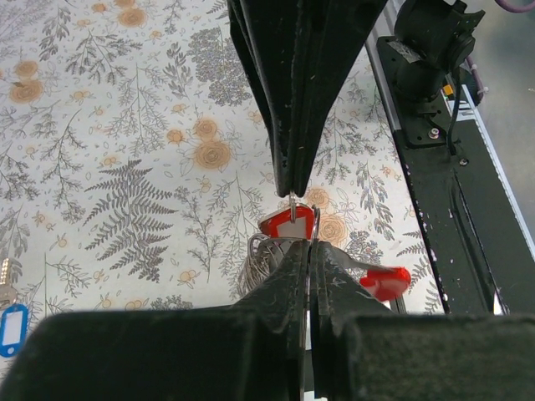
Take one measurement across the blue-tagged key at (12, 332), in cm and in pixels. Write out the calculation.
Real size ≈ 4.9 cm
Edge pixels: (9, 356), (16, 303)
Apparent size = √((16 - 9)² + (356 - 303)²) = 53 px
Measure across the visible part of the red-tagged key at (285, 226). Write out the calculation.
Real size ≈ 1.3 cm
Edge pixels: (285, 237), (286, 210)
Apparent size = √((286 - 285)² + (237 - 210)²) = 27 px
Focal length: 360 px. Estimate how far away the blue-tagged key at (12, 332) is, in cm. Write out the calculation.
Distance = focal length · real size / apparent size = 360 · 4.9 / 53 = 33.3 cm
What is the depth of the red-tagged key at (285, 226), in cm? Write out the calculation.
Distance = focal length · real size / apparent size = 360 · 1.3 / 27 = 17.3 cm
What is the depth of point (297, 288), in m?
0.09
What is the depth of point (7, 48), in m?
0.49
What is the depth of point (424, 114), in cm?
48.4
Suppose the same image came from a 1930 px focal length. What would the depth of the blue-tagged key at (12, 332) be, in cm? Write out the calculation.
Distance = focal length · real size / apparent size = 1930 · 4.9 / 53 = 178.4 cm
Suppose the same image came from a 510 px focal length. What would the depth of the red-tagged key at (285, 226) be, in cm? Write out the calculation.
Distance = focal length · real size / apparent size = 510 · 1.3 / 27 = 24.6 cm
